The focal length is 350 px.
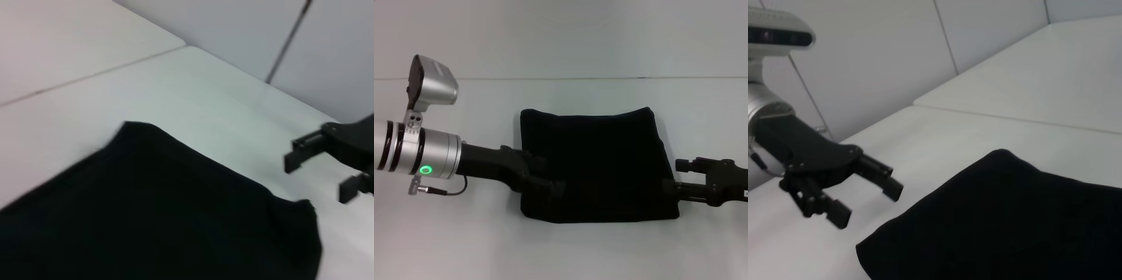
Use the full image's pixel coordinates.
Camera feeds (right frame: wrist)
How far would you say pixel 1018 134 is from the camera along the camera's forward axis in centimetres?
54.9

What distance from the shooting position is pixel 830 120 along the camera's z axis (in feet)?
2.787

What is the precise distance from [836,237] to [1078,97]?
1.415 feet

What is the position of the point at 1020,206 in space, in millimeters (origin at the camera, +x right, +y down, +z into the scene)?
(91, 73, 391)

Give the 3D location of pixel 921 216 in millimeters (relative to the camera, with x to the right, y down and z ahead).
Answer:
(-21, 94, 437)

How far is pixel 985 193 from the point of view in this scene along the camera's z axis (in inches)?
17.12

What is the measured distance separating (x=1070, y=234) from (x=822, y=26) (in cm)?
69.6

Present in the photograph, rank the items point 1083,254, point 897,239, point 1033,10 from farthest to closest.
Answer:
point 1033,10
point 897,239
point 1083,254

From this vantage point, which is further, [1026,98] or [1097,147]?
[1026,98]

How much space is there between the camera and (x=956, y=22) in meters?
1.005

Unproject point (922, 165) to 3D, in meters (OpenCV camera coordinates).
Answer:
(-0.026, 0.040, 0.570)

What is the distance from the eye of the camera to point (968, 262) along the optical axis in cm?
34.6

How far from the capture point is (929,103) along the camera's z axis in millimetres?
860

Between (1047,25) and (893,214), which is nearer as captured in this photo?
(893,214)

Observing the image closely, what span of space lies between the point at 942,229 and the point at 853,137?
483mm

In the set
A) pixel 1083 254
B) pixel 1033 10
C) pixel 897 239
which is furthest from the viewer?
pixel 1033 10

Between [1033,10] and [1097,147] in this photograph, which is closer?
[1097,147]

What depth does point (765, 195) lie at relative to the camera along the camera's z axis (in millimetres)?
677

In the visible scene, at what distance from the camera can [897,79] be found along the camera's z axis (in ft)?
3.077

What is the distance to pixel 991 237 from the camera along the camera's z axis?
0.365 m

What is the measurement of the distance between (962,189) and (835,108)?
50.2 centimetres

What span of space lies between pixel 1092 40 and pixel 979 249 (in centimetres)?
68.7

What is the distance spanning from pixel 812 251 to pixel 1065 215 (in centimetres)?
31.1
